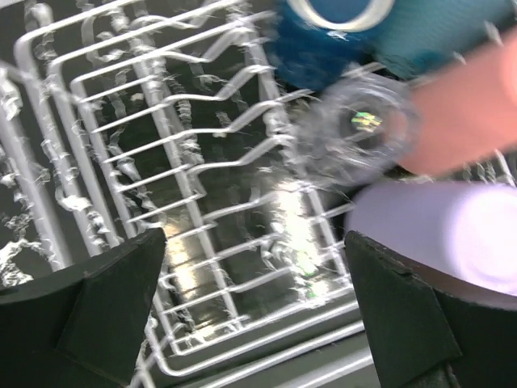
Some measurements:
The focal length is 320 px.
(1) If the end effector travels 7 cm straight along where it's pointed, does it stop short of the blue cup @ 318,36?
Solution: Yes
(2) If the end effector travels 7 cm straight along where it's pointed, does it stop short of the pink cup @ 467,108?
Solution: Yes
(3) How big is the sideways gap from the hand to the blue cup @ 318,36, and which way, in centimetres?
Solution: My estimate is 4.2 cm to the right.
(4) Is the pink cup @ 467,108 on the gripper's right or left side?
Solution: It's right for the pink cup @ 467,108.
